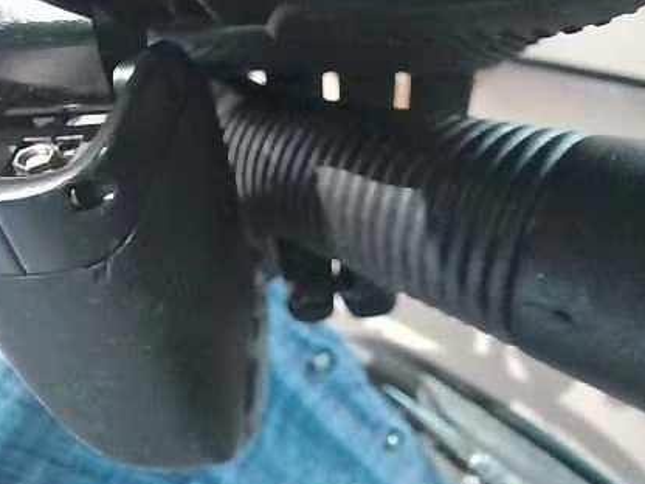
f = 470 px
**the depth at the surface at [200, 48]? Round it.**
8 cm, roughly.

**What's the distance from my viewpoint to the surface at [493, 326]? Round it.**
It's roughly 7 cm from the lens.

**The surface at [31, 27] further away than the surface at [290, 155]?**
Nope.

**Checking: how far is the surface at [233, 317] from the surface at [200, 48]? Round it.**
Just about 5 cm.

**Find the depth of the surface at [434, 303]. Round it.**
That's 7 cm.

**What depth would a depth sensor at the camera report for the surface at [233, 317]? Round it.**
8 cm.

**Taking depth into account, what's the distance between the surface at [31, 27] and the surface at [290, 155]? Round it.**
My estimate is 4 cm.

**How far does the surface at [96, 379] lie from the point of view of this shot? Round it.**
About 8 cm from the camera.

